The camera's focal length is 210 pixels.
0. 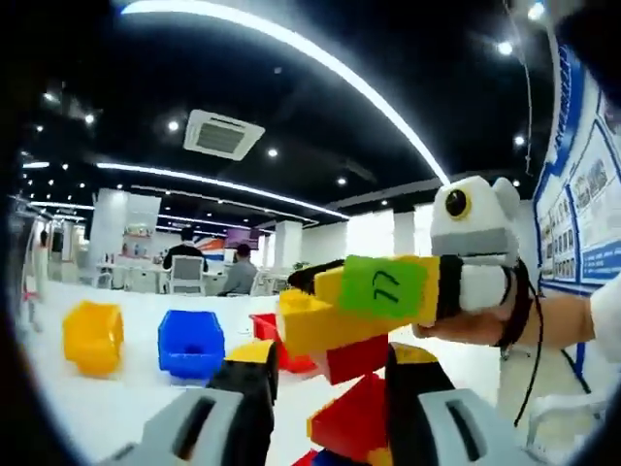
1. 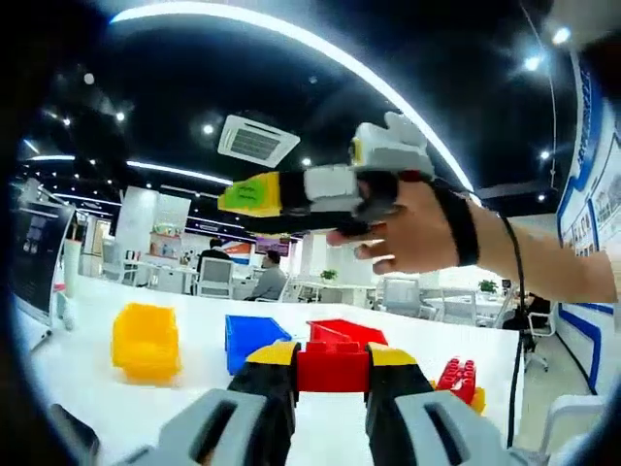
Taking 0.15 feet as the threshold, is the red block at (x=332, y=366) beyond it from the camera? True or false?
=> True.
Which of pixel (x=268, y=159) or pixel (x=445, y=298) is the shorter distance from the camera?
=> Pixel (x=445, y=298).
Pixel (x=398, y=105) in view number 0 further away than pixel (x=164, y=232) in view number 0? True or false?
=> False.
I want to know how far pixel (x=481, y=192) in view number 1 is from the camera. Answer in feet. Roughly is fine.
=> 10 feet.
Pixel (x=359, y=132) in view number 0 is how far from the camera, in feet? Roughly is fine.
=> 8 feet.
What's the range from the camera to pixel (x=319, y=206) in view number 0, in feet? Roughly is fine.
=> 17 feet.
